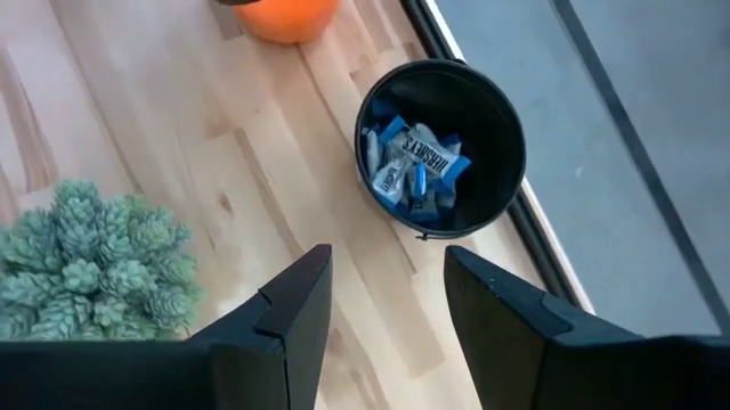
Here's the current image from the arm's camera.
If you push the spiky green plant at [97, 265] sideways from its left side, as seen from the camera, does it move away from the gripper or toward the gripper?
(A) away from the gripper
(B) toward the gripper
B
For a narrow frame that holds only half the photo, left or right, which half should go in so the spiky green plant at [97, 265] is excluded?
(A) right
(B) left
A
